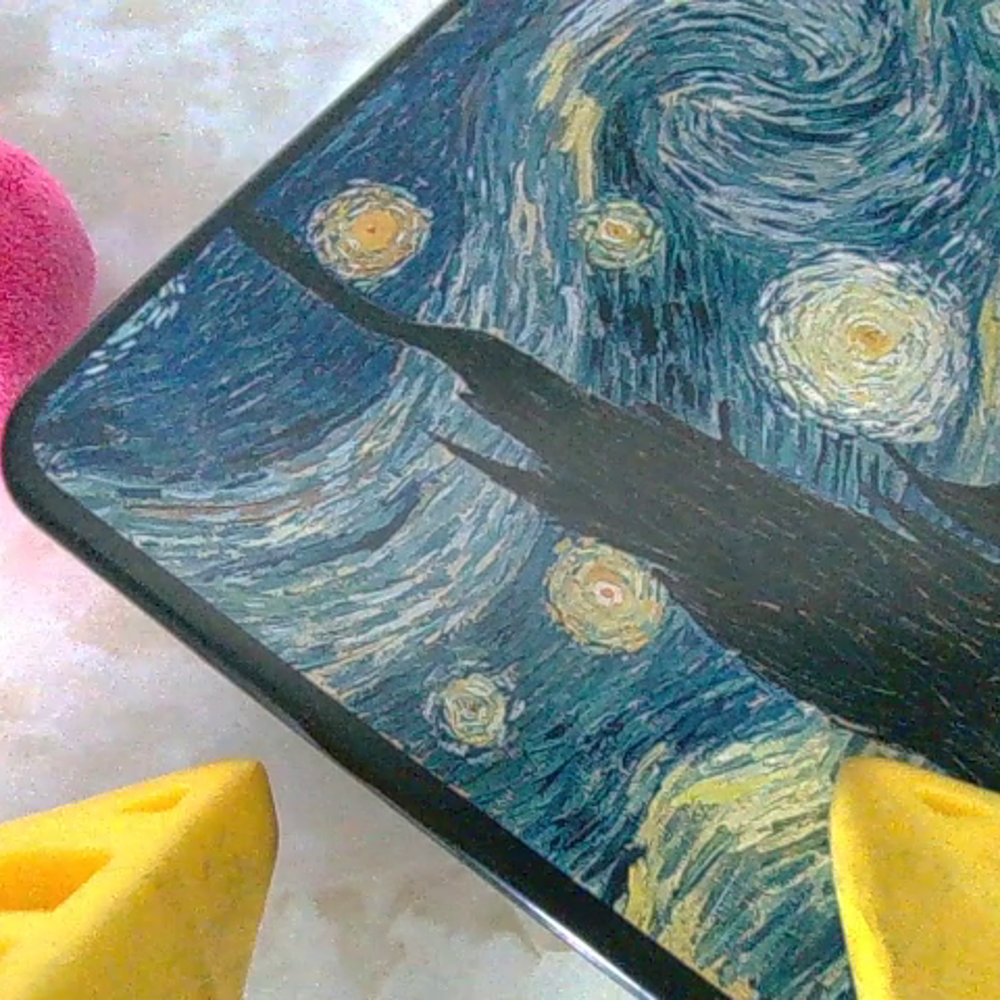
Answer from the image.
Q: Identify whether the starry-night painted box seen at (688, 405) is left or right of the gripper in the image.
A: right
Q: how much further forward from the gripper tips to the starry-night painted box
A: 3.7 cm
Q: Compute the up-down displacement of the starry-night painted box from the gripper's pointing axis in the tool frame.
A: up 3.5 cm
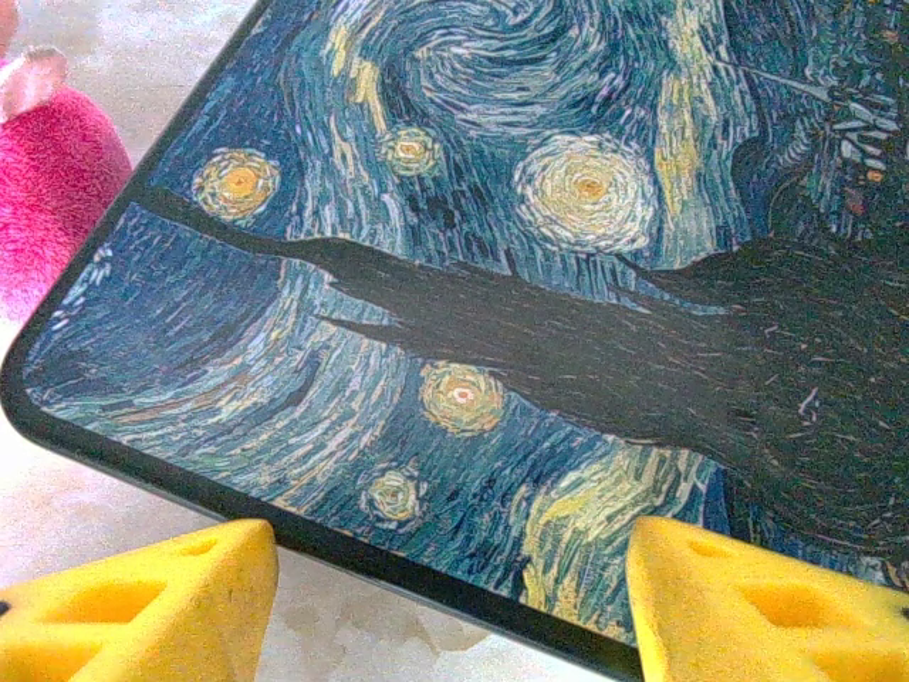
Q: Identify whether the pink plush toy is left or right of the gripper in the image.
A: left
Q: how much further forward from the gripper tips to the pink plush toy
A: 8.6 cm
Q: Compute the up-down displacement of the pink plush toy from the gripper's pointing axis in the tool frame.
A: up 5.1 cm
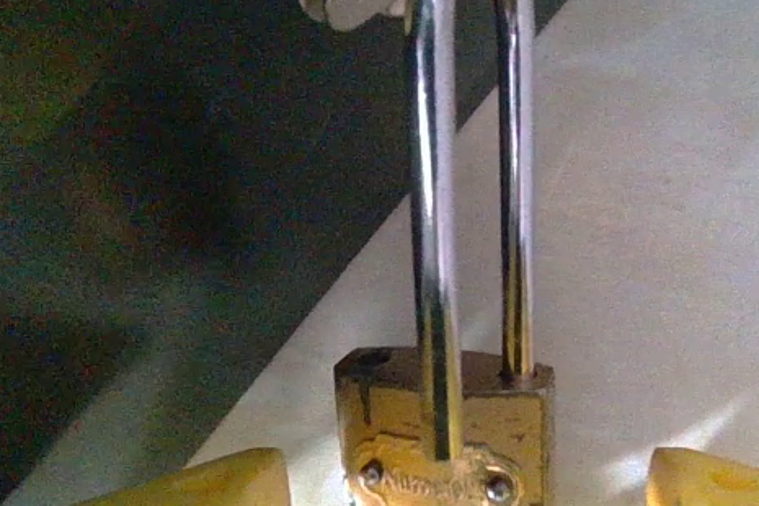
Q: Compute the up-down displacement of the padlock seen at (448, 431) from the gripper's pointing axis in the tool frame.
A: up 1.9 cm
